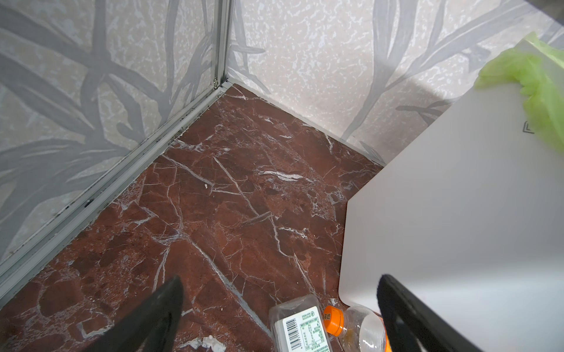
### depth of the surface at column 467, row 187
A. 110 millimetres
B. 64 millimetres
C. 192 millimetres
C. 192 millimetres

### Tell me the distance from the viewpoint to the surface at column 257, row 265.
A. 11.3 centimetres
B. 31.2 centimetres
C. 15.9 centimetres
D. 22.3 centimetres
B. 31.2 centimetres

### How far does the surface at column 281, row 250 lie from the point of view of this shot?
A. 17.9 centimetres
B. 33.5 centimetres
B. 33.5 centimetres

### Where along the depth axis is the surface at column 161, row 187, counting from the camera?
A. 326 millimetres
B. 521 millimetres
A. 326 millimetres

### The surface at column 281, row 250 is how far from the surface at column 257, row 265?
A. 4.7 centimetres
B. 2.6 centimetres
A. 4.7 centimetres

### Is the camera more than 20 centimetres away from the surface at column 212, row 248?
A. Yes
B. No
A. Yes

